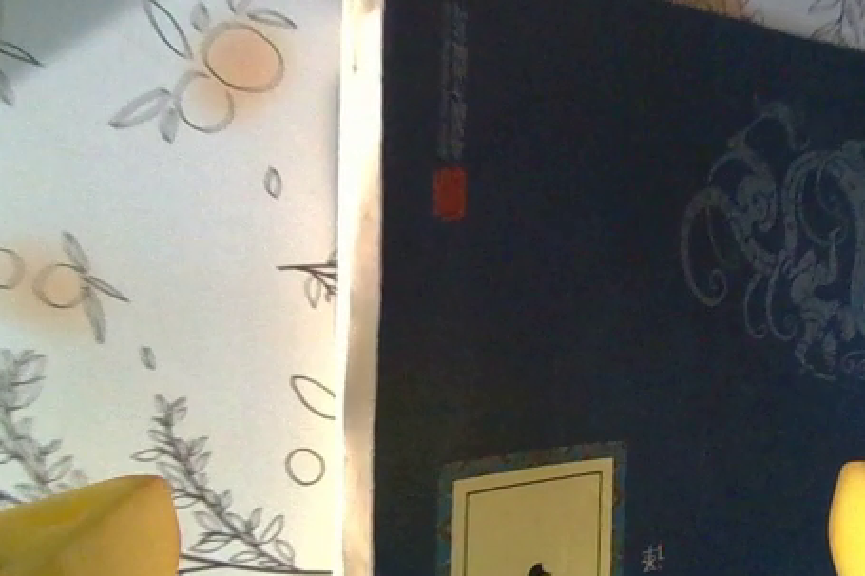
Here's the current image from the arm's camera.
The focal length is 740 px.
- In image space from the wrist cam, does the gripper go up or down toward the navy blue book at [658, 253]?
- up
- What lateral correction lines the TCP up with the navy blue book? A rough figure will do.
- right 0.03 m
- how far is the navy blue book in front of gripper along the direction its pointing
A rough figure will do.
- 0.04 m
